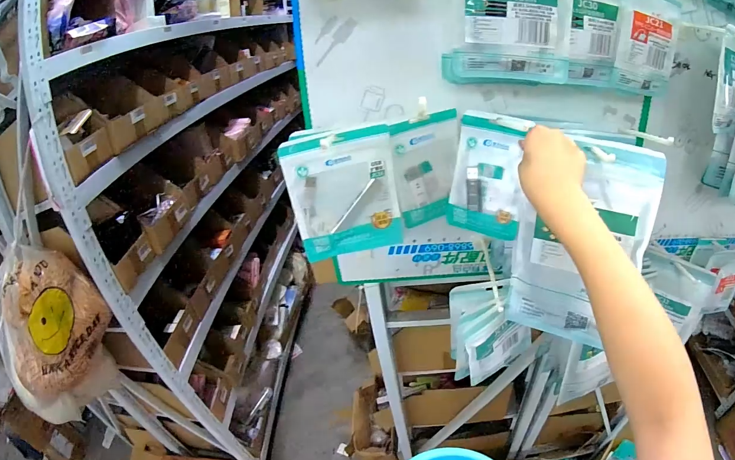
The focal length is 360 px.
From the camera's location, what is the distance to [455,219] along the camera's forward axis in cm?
43.8

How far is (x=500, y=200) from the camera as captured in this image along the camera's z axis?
0.409 meters

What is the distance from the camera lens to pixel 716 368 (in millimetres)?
1159

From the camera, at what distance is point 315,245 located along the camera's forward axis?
0.429m

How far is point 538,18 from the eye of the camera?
0.948 ft

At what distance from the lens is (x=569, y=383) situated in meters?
0.475

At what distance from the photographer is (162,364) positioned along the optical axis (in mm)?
856

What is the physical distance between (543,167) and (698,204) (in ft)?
1.522

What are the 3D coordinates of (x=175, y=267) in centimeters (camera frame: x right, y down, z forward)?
(-60.5, 9.3, 102.0)

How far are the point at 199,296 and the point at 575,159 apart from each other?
117.2 centimetres

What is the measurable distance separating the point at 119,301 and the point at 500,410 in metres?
1.100

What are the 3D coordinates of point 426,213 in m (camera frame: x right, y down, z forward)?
(0.074, -0.021, 0.458)

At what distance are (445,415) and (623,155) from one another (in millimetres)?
864

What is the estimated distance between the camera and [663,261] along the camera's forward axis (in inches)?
17.57

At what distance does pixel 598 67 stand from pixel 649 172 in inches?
5.50

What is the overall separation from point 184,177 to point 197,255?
0.272m

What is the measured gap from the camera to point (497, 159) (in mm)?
398

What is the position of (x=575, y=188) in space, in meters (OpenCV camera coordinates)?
(0.178, -0.041, 0.279)
